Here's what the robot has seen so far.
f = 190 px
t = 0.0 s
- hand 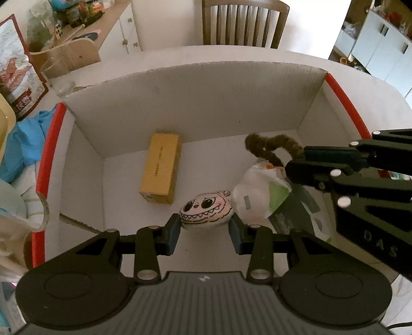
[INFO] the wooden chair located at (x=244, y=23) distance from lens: 756 millimetres.
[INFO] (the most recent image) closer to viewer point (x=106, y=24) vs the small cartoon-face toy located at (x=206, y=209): The small cartoon-face toy located at (x=206, y=209).
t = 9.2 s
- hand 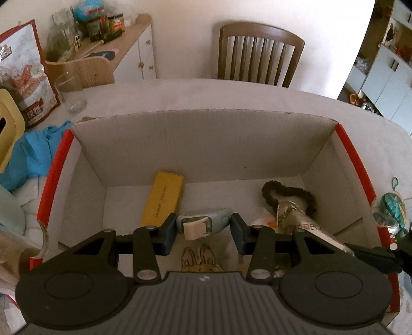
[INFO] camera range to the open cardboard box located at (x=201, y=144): 187 millimetres.
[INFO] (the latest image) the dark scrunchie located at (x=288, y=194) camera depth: 222 millimetres.
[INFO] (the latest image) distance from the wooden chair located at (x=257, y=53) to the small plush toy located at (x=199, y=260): 1006 millimetres.
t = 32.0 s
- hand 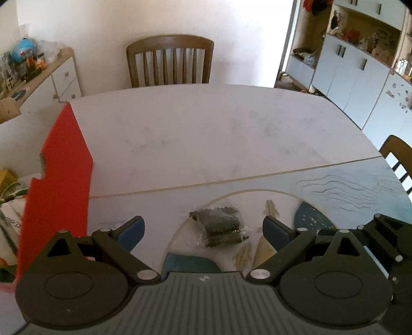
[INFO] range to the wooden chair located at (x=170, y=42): 803 millimetres.
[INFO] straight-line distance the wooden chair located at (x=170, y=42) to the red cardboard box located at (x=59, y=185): 932 millimetres.
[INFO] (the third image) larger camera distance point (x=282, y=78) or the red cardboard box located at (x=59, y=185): Point (x=282, y=78).
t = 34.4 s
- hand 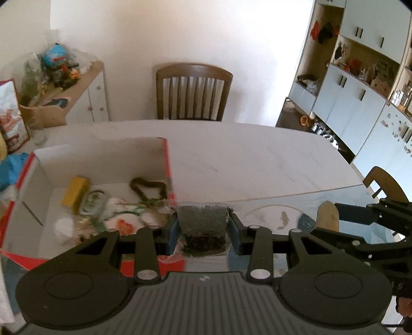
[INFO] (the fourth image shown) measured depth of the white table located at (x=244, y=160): 485 millimetres.
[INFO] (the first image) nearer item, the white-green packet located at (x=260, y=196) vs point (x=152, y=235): Point (x=152, y=235).
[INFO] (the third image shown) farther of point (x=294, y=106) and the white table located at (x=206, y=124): Point (x=294, y=106).
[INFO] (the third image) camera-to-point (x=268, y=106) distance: 400 millimetres.
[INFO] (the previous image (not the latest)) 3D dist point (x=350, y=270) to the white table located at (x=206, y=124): 315 millimetres.
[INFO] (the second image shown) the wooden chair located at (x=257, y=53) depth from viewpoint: 838 millimetres.
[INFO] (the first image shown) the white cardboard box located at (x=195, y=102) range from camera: 184 millimetres.
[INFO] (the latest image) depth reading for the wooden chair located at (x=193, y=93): 1107 millimetres.
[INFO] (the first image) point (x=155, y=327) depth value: 36 millimetres.
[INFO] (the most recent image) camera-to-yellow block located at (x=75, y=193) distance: 302 millimetres.
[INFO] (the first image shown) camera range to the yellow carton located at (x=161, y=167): 186 millimetres.
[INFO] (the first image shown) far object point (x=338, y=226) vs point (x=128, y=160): Point (x=128, y=160).
